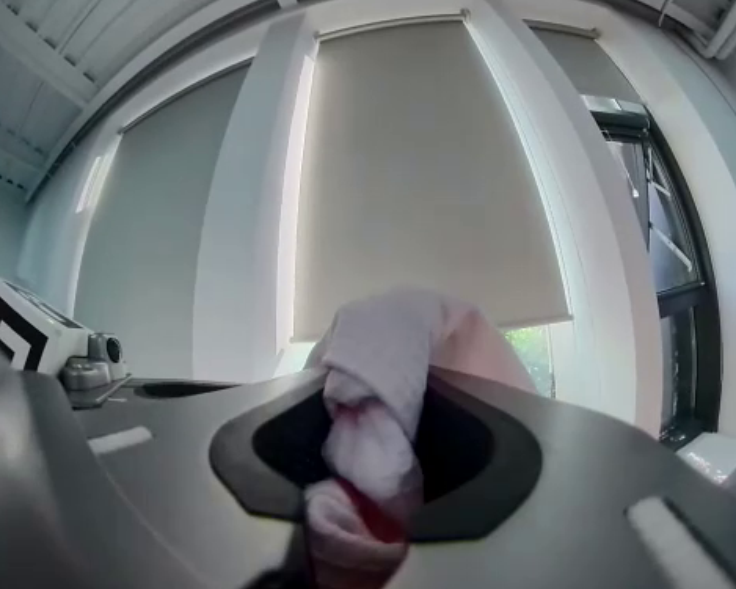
Between the spot at pixel column 568, row 258 and the spot at pixel column 448, row 62, which is nearer the lens?
The spot at pixel column 568, row 258 is in front.
What's the distance between the spot at pixel column 380, row 154 and the spot at pixel column 568, row 258?
Estimated: 24.9 in.
Distance from the spot at pixel column 302, row 84 to the spot at pixel column 448, row 62?
approx 24.0 in
Say the depth of the spot at pixel column 380, row 154.
Estimated at 25.8 in.
In three-dimensional space, how far apart are the spot at pixel column 170, row 332 and the spot at pixel column 397, row 57?
I get 57.3 in.
From the camera, how far is the spot at pixel column 302, row 84?
About 27.3 in.
Range to the spot at pixel column 397, row 57?
Looks like 26.7 in.
